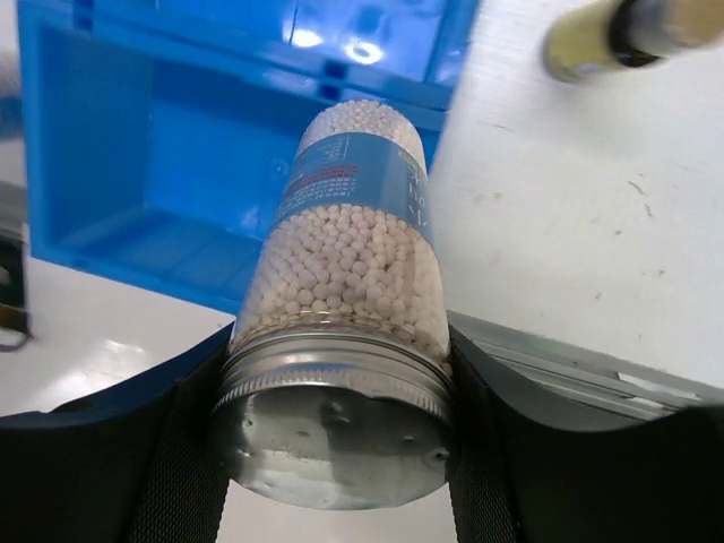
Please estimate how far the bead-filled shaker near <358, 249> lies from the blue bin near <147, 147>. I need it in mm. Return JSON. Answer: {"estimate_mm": 313}
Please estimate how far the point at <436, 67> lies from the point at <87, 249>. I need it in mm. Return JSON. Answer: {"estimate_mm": 257}
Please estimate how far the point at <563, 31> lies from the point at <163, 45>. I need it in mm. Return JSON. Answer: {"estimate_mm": 230}
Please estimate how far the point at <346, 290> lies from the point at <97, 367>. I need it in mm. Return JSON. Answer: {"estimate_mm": 454}
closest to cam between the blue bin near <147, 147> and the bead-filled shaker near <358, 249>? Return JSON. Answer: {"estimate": "bead-filled shaker"}
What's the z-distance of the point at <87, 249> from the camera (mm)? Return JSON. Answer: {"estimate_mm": 297}
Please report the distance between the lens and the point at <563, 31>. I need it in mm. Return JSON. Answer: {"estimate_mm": 265}
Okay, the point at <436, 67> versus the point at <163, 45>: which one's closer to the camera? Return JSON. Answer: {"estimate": "point at <163, 45>"}
